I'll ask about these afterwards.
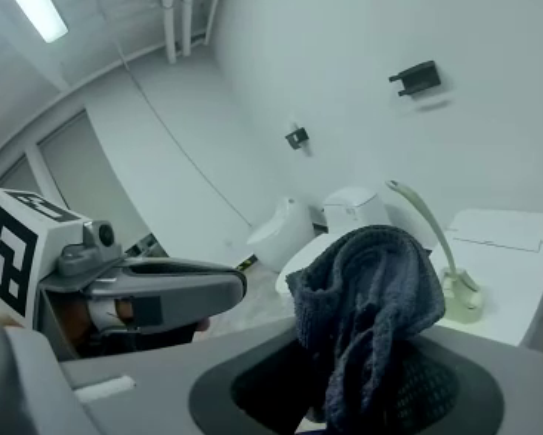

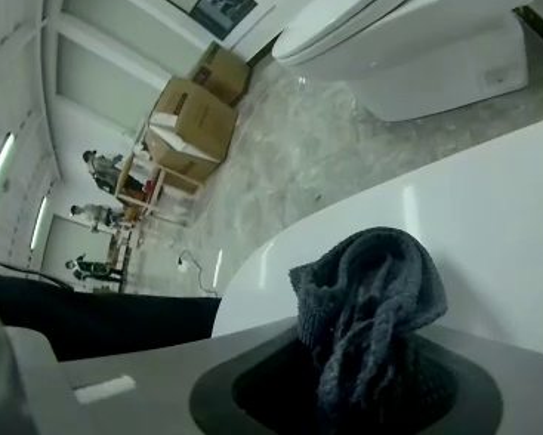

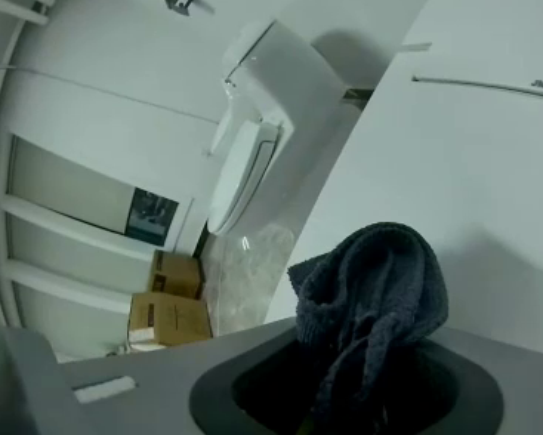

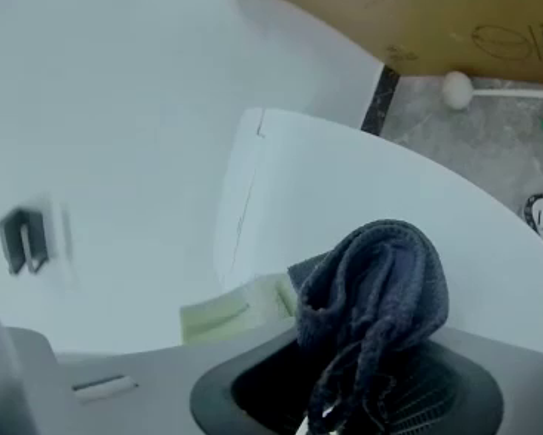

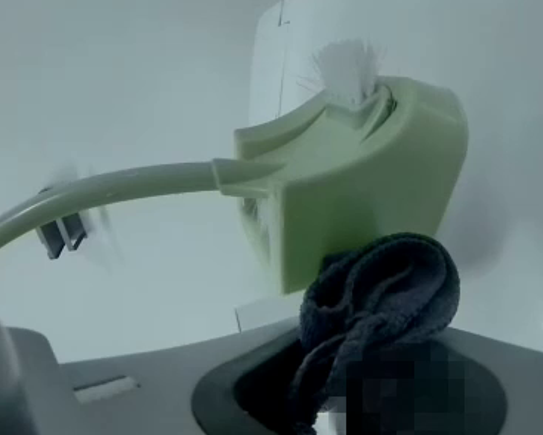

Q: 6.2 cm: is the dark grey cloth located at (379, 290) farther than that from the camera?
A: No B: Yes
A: B
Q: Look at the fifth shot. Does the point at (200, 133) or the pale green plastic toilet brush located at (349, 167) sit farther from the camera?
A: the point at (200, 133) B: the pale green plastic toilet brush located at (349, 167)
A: A
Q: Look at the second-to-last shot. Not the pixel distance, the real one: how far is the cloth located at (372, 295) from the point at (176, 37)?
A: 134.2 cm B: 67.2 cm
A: B
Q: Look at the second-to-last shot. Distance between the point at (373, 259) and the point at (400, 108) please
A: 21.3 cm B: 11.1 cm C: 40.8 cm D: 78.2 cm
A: D
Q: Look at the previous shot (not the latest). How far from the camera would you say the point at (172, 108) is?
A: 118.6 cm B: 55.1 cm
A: B
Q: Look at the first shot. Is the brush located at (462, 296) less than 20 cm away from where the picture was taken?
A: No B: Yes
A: A
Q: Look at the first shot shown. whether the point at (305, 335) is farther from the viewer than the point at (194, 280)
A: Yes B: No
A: B
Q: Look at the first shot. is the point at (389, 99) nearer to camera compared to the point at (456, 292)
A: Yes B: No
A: B
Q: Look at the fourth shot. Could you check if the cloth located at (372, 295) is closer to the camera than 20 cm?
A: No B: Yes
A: B
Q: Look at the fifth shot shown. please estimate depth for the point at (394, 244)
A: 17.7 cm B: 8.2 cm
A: B
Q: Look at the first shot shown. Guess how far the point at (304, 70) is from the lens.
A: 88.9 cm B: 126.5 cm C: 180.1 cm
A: B
